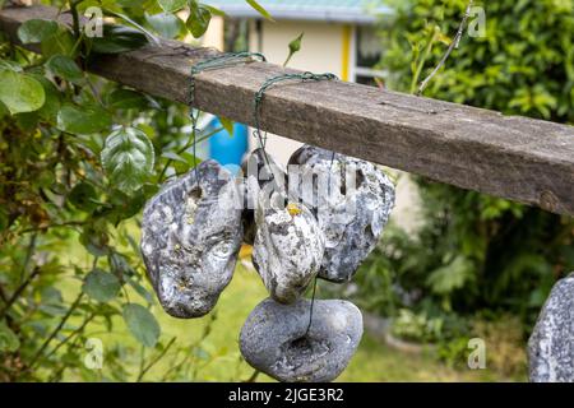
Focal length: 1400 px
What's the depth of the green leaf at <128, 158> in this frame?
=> Around 103.5cm.
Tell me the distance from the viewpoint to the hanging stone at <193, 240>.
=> Around 97.3cm.
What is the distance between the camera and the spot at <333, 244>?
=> Around 96.7cm.
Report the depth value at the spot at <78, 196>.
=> Around 118.6cm.
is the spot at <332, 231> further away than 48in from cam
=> No.
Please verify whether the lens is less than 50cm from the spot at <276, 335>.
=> No.
